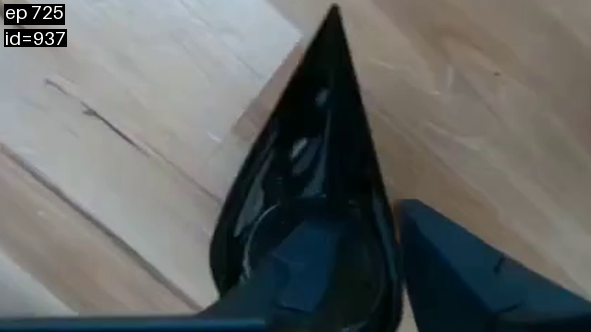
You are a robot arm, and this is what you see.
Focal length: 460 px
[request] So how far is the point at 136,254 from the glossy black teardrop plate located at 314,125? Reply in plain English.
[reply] About 79 millimetres apart.
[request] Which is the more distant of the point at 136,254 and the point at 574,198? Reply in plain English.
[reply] That would be the point at 136,254.
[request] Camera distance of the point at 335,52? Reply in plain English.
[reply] Its depth is about 94 millimetres.
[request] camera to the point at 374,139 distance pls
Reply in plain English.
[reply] Estimated at 102 millimetres.
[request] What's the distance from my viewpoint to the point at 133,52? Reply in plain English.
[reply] Roughly 115 millimetres.
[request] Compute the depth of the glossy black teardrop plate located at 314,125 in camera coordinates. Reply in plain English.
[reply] Close to 95 millimetres.
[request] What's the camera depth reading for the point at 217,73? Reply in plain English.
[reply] Roughly 109 millimetres.
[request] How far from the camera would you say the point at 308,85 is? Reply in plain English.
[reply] The point at 308,85 sits about 97 millimetres away.
